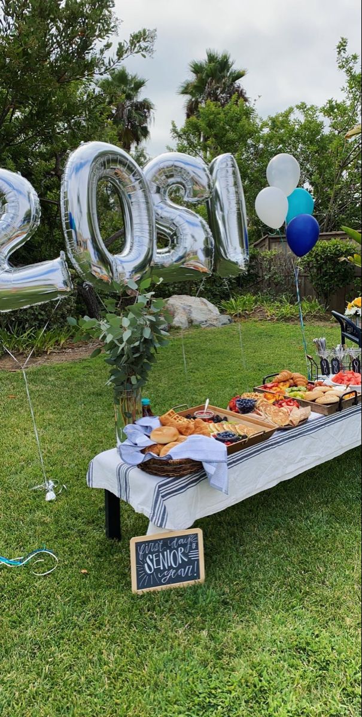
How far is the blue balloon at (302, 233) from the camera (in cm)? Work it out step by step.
Edges: (302, 214), (302, 257)
Real size ≈ 38.2 cm
Size in pixels = 257 - 214 = 43 px
Focal length ≈ 480 px
Depth = focal length * real size / size in pixels = 480 * 38.2 / 43 = 426.4 cm
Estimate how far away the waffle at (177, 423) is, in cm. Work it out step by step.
Edges: (160, 416), (193, 432)
Real size ≈ 19.1 cm
Size in pixels = sqrt((193 - 160)^2 + (432 - 416)^2) = 37 px
Depth = focal length * real size / size in pixels = 480 * 19.1 / 37 = 247.8 cm
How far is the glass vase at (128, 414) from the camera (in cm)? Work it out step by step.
Edges: (121, 394), (124, 440)
Real size ≈ 26.6 cm
Size in pixels = sqrt((124 - 121)^2 + (440 - 394)^2) = 46 px
Depth = focal length * real size / size in pixels = 480 * 26.6 / 46 = 277.6 cm
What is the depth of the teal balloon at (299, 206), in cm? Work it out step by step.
Edges: (303, 188), (286, 224)
Real size ≈ 38.1 cm
Size in pixels = sqrt((303 - 286)^2 + (224 - 188)^2) = 40 px
Depth = focal length * real size / size in pixels = 480 * 38.1 / 40 = 457.2 cm
